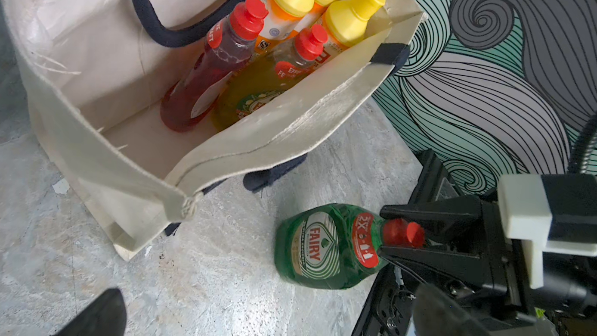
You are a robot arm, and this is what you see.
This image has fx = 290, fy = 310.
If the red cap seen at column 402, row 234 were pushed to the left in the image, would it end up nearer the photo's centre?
Yes.

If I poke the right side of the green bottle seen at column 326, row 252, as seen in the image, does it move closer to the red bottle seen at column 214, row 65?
Yes.

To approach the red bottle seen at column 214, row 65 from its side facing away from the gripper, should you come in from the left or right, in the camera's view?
Left.

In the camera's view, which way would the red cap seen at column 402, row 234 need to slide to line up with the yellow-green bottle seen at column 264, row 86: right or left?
Left.

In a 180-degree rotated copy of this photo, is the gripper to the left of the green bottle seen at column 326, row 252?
No.

